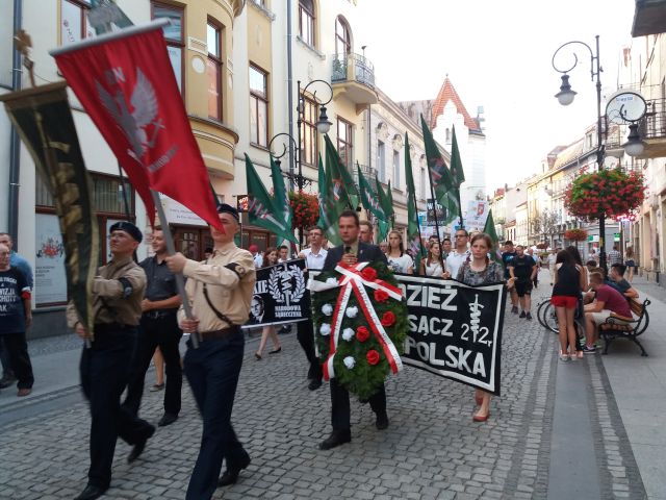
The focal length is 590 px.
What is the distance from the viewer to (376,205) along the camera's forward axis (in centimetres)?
1266

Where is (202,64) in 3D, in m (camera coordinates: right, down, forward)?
(-3.24, -4.61, 14.55)

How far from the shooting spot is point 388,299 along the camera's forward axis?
4883 millimetres

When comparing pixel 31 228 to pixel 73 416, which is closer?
pixel 73 416

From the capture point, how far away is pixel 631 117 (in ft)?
48.4

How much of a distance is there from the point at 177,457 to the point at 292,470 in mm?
982

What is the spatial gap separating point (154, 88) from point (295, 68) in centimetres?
1919

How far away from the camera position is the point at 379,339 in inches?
188

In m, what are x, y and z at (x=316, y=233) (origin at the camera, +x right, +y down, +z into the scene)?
(-0.22, -0.22, 7.96)

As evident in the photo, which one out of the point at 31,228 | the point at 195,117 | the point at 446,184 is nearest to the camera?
the point at 446,184

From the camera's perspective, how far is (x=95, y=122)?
3158 millimetres

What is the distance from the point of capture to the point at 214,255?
157 inches

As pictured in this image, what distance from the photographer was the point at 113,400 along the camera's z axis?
3943 mm

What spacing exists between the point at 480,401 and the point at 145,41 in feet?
14.4

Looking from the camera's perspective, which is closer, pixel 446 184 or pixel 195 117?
pixel 446 184

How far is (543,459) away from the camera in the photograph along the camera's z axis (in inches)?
176

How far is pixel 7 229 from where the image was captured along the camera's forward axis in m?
10.4

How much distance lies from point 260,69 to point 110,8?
1722 centimetres

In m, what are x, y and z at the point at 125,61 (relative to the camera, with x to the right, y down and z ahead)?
(-1.09, -0.98, 3.06)

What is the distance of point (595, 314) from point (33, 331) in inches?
382

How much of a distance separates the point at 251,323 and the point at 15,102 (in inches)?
236

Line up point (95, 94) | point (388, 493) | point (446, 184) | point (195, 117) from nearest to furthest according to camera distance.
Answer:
point (95, 94) < point (388, 493) < point (446, 184) < point (195, 117)
